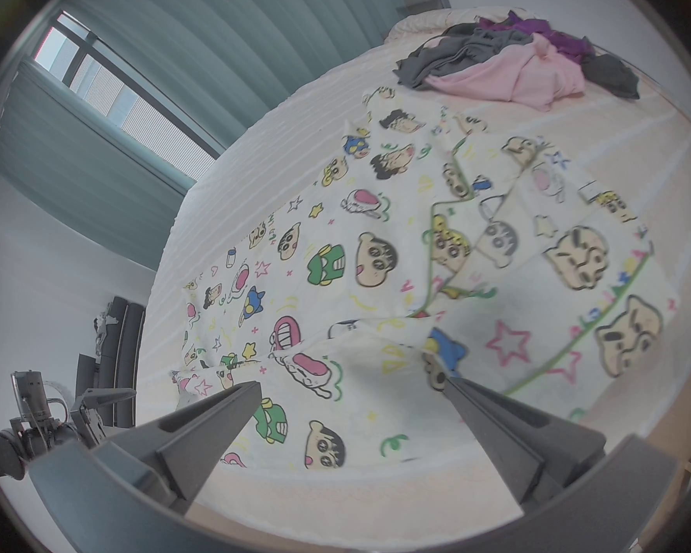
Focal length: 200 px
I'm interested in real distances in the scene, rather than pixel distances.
- Tell me how far it is between the spot at pixel <231, 143> and the spot at pixel <428, 423>.
- About 181.3 centimetres.
- how far is the spot at pixel <491, 143> from the spot at pixel <310, 360> in real life
- 26.5 centimetres or so.
- Looking at this photo, what's the depth of the spot at pixel <369, 311>?
- 15.5 centimetres.
